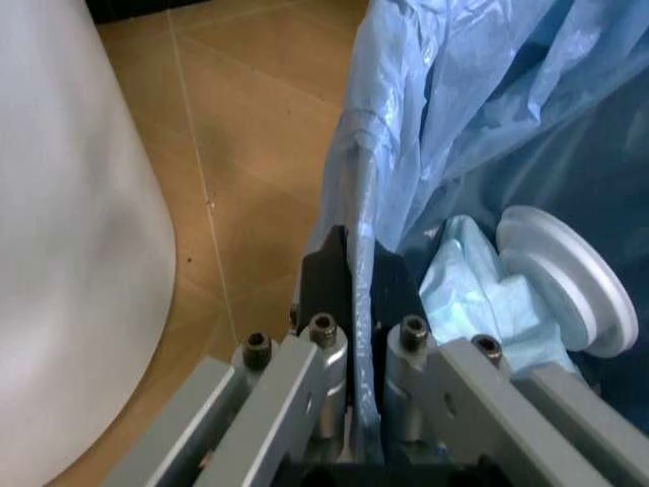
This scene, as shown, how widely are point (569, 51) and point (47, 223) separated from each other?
0.33 meters

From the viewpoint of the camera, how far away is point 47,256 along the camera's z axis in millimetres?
232

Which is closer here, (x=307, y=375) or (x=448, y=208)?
(x=307, y=375)

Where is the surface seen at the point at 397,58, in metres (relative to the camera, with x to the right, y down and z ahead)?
(0.024, -0.046, 0.107)

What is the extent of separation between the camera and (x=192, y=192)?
1.640 ft

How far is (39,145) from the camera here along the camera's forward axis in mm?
209

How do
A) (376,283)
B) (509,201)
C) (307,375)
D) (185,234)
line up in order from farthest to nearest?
(185,234)
(509,201)
(376,283)
(307,375)

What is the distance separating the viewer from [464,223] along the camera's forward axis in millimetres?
245

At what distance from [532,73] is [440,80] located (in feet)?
0.22

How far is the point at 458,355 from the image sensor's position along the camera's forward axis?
0.08 meters

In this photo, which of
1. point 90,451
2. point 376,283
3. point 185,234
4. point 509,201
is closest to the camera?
point 376,283

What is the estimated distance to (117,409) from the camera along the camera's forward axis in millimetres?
386

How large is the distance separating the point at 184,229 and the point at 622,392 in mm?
485

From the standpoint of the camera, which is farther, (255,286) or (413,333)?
(255,286)

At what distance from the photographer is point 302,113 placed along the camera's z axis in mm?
576

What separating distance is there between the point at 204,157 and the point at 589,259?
0.49 metres

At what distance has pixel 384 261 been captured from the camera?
11.4 centimetres

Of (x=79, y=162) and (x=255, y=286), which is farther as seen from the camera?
(x=255, y=286)

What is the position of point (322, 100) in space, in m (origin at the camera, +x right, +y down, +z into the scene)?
(0.001, -0.195, 0.590)

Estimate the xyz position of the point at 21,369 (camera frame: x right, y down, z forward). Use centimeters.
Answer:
(-23.2, 7.1, 25.3)

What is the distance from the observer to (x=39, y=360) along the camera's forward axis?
263mm

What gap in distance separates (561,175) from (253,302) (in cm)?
35.6

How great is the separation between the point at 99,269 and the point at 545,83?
1.123 feet
